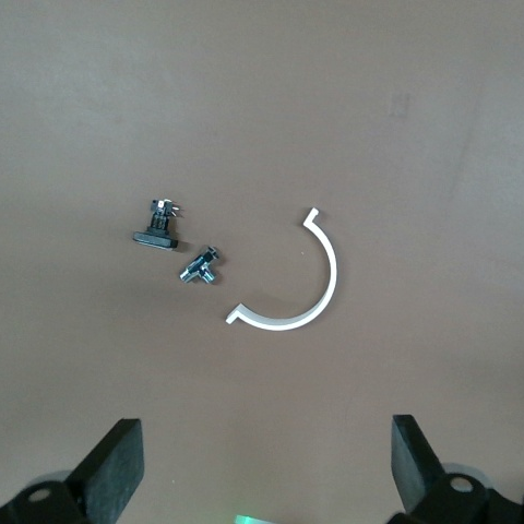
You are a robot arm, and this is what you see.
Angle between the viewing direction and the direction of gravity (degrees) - 14°
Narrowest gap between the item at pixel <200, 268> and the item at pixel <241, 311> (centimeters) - 4.7 centimetres
